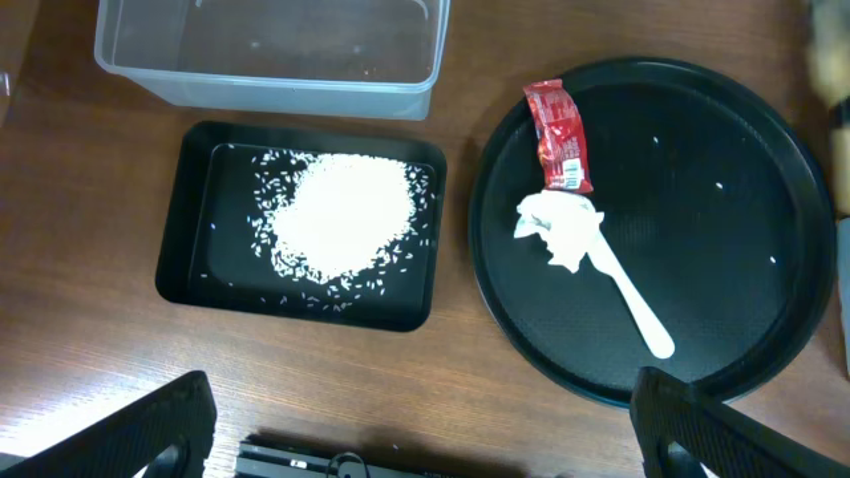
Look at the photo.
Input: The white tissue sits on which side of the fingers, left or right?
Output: Right
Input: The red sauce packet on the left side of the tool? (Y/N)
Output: N
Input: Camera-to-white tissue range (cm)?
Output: 42.0 cm
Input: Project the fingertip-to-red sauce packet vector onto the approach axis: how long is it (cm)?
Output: 35.7 cm
